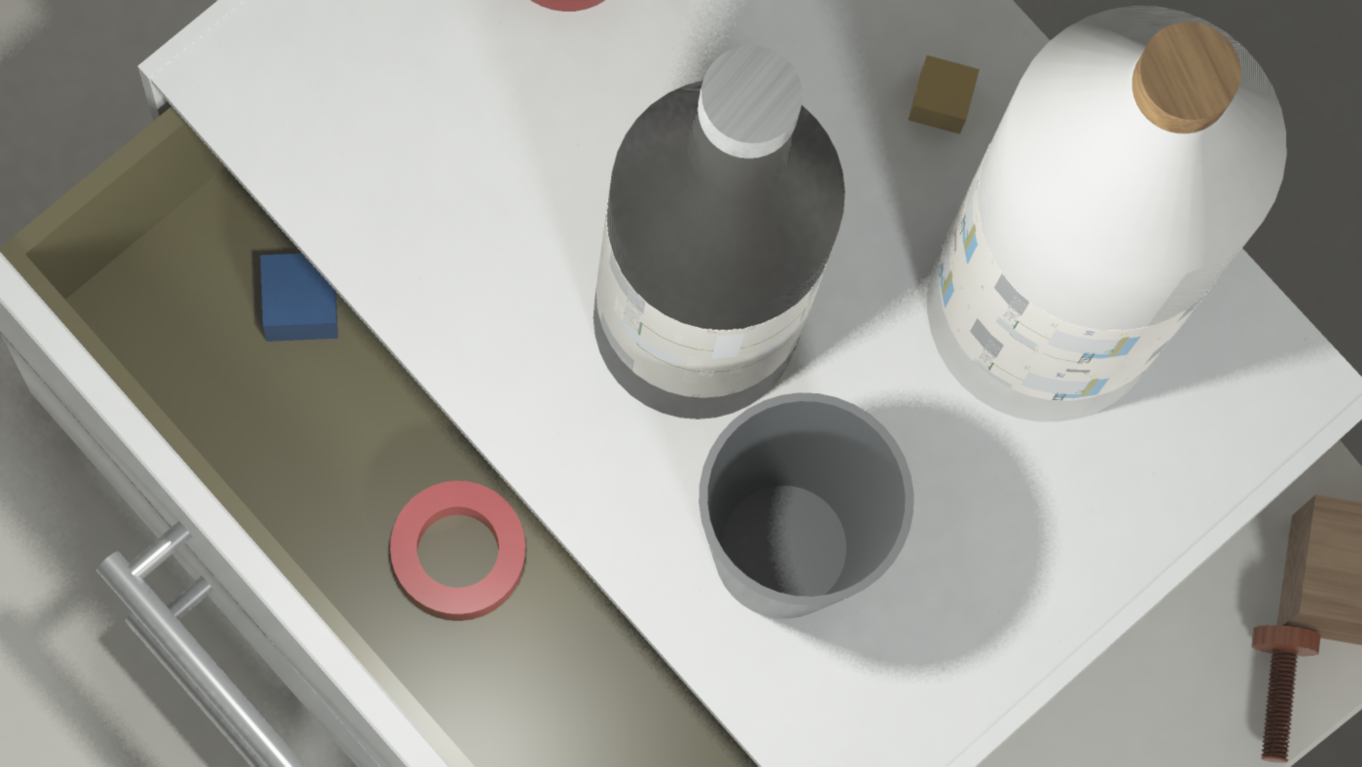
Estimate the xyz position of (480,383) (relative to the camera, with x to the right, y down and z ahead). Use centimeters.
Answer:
(-7.3, 0.0, 149.7)

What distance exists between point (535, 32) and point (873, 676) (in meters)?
0.270

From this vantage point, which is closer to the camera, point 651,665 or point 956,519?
point 956,519

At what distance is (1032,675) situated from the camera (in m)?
1.486

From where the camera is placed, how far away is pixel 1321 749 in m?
2.398

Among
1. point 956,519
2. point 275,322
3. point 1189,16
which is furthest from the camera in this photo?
point 275,322

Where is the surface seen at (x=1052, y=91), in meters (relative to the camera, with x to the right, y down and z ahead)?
(0.115, -0.090, 1.269)

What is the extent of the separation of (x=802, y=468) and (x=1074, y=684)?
0.330 m

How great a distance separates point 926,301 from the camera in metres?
1.512

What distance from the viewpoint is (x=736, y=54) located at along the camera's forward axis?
1.214 meters

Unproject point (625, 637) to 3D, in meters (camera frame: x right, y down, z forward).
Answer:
(-0.022, 0.099, 1.611)

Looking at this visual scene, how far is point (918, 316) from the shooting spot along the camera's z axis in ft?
4.956

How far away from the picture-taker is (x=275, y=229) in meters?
1.637

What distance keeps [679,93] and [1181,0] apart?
3.983 ft

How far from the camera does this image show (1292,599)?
1.741 meters

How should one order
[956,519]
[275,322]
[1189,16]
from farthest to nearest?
[275,322]
[956,519]
[1189,16]

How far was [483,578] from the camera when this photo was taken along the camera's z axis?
1593 mm

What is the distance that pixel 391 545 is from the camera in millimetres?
1594

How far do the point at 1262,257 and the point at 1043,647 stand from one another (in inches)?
39.68

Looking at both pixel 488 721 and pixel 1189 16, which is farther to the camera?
pixel 488 721

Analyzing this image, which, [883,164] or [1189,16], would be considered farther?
[883,164]

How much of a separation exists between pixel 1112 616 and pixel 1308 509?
27.2 centimetres

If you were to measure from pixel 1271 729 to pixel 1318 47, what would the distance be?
83.4 cm
